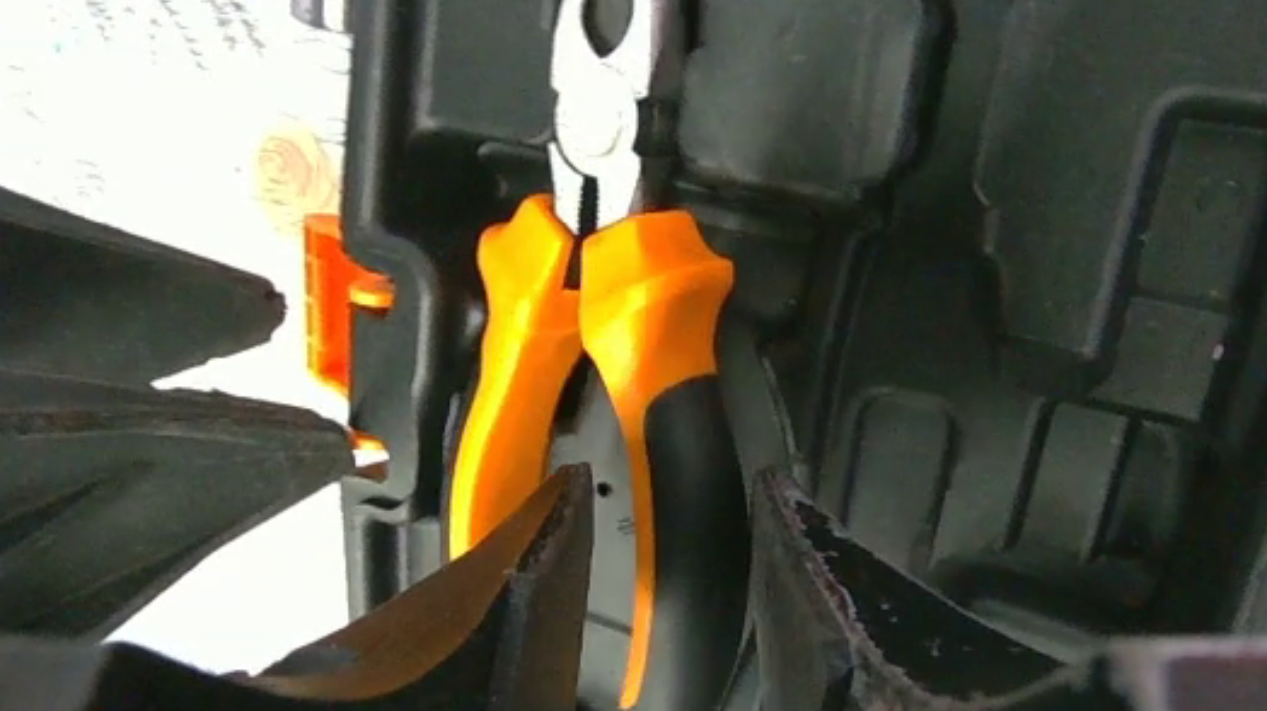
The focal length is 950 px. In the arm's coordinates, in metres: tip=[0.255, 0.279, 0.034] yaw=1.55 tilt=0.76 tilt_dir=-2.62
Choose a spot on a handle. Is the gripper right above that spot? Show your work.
Handle: at (656, 286)
Going straight down, the gripper lands at: (669, 487)
Offset right in the picture ≈ 0.004 m
Offset up in the picture ≈ 0.034 m
Picture right, in the arm's axes = (cos(yaw), sin(yaw)) = (cos(1.55), sin(1.55)) = (0.021, 1.000)
Picture up, in the arm's axes = (-sin(yaw), cos(yaw)) = (-1.000, 0.021)
Move = offset right × picture right + offset up × picture up = 0.004 × (0.021, 1.000) + 0.034 × (-1.000, 0.021) = (-0.034, 0.005) m
New position = tip + move = (0.255, 0.279) + (-0.034, 0.005) = (0.221, 0.284) m
Distance to move = √((-0.034)² + 0.005²) = 0.034 m
Lined up (within 0.02 m)? 0.034 ≥ 0.02, so no
